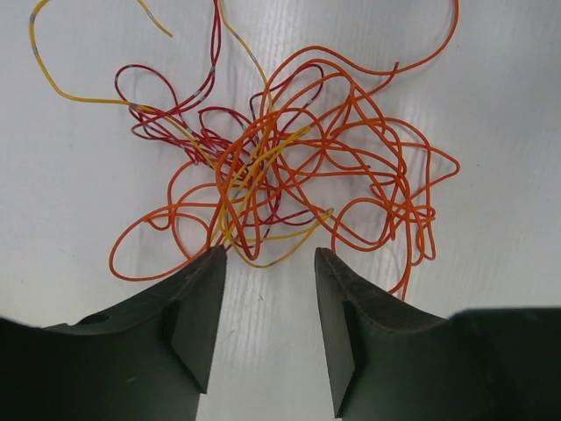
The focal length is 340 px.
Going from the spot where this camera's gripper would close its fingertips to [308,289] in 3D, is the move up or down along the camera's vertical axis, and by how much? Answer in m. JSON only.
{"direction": "down", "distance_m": 0.030}

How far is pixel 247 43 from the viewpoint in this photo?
193mm

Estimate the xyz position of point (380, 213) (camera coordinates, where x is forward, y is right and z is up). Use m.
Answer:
(0.204, 0.058, 0.001)

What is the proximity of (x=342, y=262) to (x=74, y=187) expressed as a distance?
0.174 metres

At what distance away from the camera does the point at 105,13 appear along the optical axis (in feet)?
0.634

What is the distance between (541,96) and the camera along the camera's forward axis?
0.194 metres

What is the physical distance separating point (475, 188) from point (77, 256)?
0.246 m

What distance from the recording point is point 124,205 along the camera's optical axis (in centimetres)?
20.7

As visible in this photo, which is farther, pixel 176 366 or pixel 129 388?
pixel 176 366

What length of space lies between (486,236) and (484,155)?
4.8cm

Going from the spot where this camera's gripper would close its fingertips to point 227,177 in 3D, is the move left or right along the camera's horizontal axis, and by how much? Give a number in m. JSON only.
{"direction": "left", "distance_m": 0.025}

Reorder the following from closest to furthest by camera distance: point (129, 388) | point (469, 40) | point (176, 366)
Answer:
point (129, 388), point (176, 366), point (469, 40)

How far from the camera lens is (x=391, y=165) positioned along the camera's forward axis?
0.645ft

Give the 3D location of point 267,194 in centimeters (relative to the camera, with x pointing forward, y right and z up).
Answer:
(20.1, -0.9, 1.2)

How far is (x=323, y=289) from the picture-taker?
12.7cm

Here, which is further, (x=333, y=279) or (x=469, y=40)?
(x=469, y=40)

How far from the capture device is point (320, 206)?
20.5cm

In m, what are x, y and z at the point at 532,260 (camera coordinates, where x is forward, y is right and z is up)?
(0.206, 0.152, -0.028)

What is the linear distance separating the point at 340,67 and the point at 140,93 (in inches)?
4.56

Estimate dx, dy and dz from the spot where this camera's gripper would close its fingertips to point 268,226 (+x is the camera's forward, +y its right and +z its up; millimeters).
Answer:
(57, -3, 9)

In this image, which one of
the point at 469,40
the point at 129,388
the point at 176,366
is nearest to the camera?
the point at 129,388

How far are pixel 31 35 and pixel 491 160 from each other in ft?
0.905

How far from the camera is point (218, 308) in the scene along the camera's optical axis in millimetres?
136

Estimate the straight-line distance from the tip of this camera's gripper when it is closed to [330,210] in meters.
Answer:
0.065

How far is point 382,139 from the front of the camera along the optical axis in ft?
0.637

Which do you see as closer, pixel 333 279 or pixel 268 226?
pixel 333 279

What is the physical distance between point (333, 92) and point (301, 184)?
0.183ft
